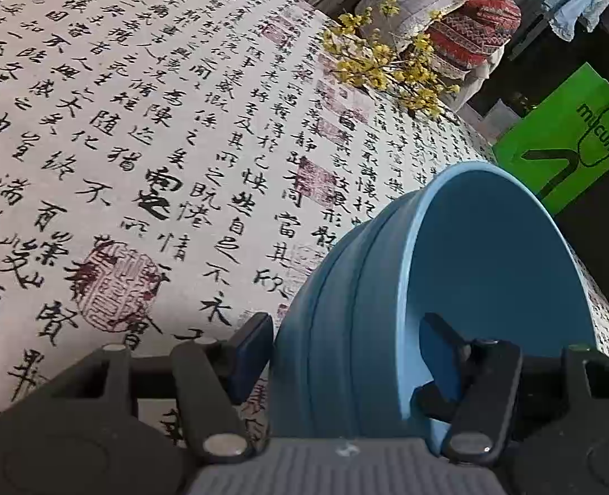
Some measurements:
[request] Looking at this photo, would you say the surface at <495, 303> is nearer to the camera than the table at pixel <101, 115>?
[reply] Yes.
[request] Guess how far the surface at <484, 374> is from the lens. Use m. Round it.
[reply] 0.08 metres.
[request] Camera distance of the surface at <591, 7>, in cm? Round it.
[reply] 190 centimetres.
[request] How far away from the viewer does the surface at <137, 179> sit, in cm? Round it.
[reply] 25 centimetres.
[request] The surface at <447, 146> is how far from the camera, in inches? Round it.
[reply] 25 inches.
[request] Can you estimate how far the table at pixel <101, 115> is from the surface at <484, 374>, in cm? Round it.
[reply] 29 centimetres.
